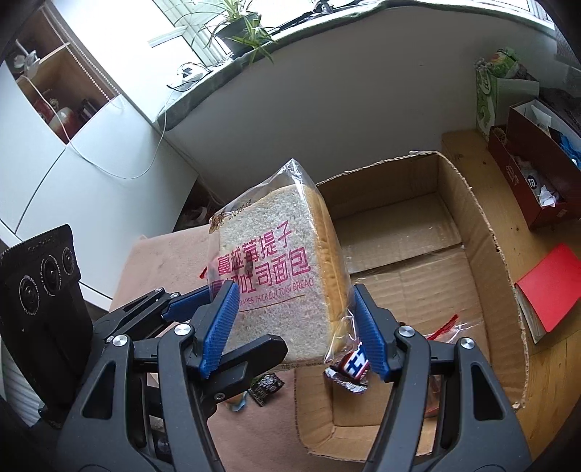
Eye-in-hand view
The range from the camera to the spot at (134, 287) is 449 mm.
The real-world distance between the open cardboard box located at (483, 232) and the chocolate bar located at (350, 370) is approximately 162 mm.
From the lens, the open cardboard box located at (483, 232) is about 136 mm away.
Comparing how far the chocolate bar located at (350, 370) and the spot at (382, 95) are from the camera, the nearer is the chocolate bar located at (350, 370).
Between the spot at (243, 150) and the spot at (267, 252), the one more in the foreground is the spot at (267, 252).
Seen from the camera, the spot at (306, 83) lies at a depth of 531 mm.
